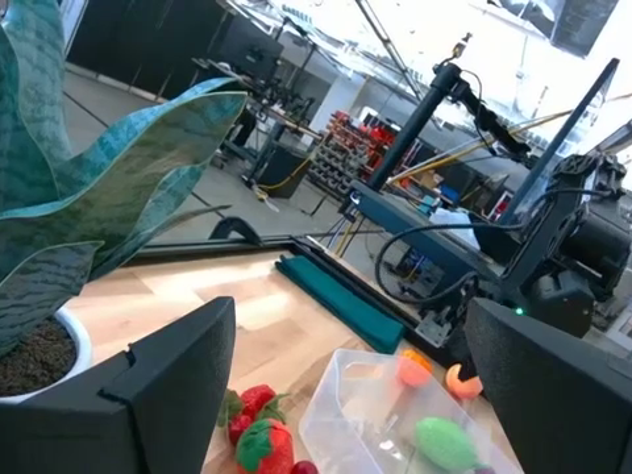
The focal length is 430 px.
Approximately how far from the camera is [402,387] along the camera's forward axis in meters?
0.505

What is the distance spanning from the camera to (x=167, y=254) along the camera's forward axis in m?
0.626

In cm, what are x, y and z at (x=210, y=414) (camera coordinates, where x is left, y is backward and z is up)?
(2.2, -8.7, -3.6)

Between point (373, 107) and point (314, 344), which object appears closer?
point (314, 344)

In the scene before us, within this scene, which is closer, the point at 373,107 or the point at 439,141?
the point at 439,141

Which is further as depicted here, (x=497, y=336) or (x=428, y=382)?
(x=428, y=382)

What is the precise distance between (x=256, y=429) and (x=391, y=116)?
4.835 meters

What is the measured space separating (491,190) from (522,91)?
112.4 cm

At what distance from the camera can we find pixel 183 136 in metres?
0.157

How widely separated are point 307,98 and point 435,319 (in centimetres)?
431.3

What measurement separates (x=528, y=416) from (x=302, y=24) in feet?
17.922

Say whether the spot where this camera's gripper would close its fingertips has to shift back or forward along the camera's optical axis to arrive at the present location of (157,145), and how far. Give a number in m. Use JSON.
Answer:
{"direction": "forward", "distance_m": 0.050}

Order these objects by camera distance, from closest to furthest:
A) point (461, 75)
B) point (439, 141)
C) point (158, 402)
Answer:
point (158, 402) → point (461, 75) → point (439, 141)

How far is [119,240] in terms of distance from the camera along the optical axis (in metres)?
0.220

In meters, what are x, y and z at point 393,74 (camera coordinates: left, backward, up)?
(-0.876, -4.865, 1.852)

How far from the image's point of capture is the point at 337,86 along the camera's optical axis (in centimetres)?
485.1

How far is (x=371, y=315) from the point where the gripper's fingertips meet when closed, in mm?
784

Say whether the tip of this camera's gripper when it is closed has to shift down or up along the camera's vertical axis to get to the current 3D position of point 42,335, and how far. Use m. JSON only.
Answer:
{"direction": "down", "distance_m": 0.041}

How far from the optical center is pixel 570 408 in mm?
70

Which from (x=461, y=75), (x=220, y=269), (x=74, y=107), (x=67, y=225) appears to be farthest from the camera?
(x=74, y=107)

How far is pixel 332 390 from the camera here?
15.90 inches

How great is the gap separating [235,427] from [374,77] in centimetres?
494.8

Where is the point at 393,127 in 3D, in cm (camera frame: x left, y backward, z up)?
(-86.2, -479.6, 123.3)

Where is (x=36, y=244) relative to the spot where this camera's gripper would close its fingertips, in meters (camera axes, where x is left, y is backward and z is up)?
(0.138, -0.084, 0.017)

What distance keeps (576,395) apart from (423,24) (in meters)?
5.232

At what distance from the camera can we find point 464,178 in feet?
14.345

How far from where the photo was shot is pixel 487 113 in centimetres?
149.8
